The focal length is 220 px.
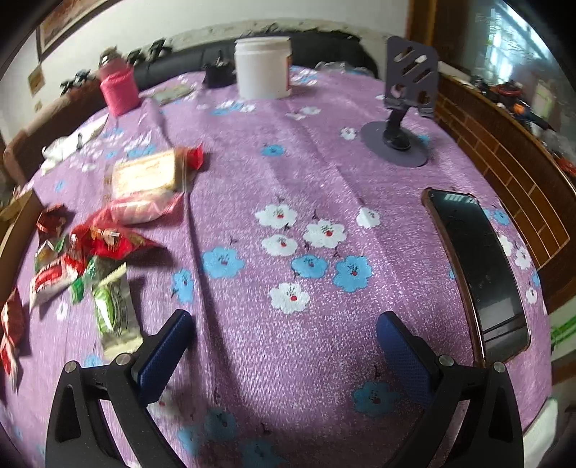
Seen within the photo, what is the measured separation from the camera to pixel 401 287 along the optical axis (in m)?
0.122

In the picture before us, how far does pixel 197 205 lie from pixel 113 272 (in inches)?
3.18

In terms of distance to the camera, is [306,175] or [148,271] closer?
[148,271]

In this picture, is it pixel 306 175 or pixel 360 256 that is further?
pixel 306 175

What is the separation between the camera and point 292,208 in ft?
0.513

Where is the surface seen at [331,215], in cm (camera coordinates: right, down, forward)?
(3.3, -2.3, 15.3)

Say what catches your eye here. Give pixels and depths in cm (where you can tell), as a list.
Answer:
- dark phone [478,266]
- white jar [262,68]: 23.7 cm
- pink bottle [117,86]
- grey phone stand [406,93]: 15.0 cm

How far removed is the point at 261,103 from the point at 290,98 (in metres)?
0.048

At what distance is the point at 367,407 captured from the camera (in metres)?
0.085

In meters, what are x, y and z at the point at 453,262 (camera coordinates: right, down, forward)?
(0.124, 0.011, 0.128)

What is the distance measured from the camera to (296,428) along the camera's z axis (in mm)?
81

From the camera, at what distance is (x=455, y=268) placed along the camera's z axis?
0.412ft

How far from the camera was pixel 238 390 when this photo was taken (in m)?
0.092

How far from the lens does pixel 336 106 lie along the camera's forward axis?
27.0 centimetres

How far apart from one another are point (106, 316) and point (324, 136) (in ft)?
0.815

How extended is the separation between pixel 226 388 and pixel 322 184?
15.6cm

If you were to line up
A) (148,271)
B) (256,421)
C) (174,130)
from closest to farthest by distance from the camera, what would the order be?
(256,421) → (148,271) → (174,130)

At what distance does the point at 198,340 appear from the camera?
0.105 m
